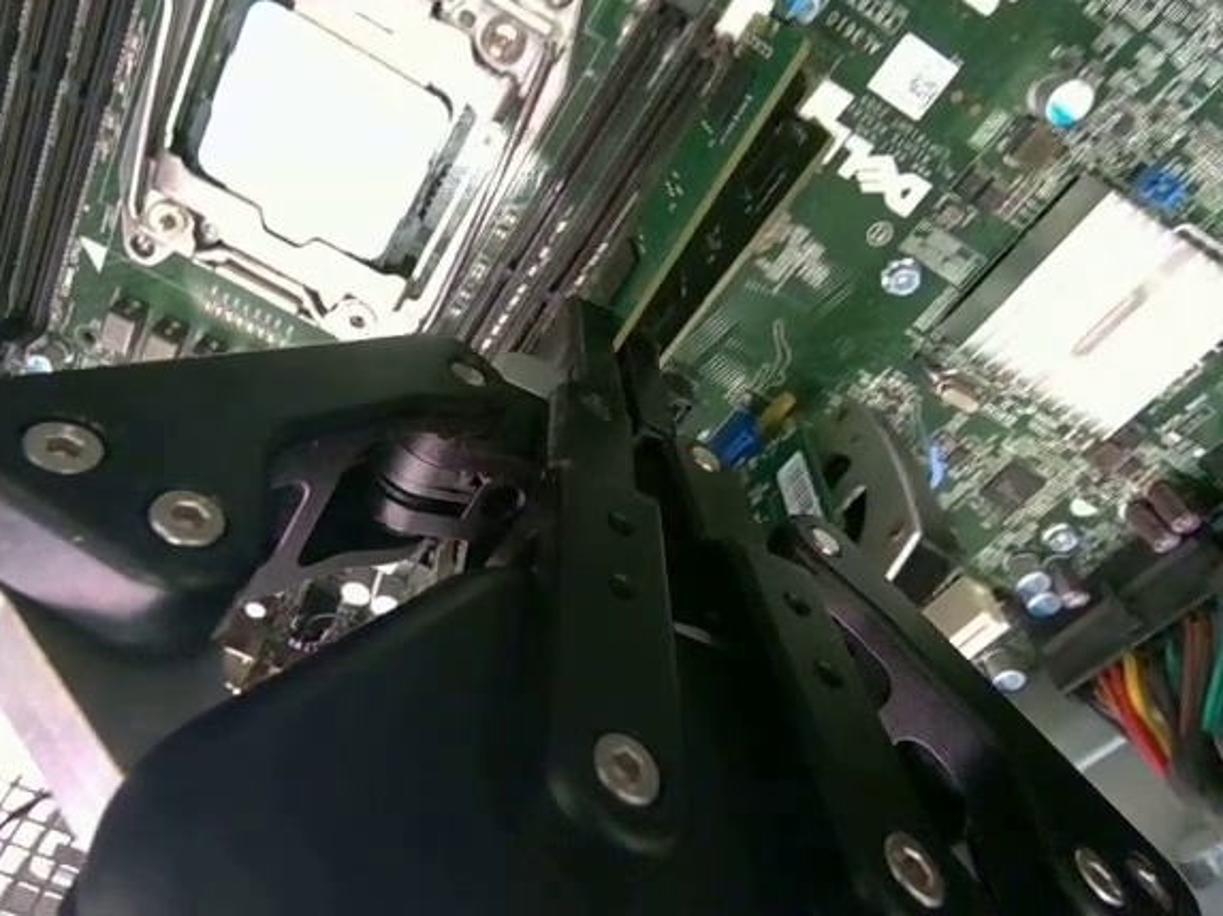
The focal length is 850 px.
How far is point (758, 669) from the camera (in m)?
0.085
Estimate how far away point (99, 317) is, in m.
0.205
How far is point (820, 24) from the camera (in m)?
0.159
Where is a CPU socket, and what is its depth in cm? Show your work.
Pixel: (348, 92)
Edges: (145, 60), (520, 169)
Size in pixels = sqrt((520 - 145)^2 + (169 - 60)^2) = 391 px
Real size: about 7.9 cm
Distance = focal length * real size / size in pixels = 850 * 7.9 / 391 = 17.2 cm
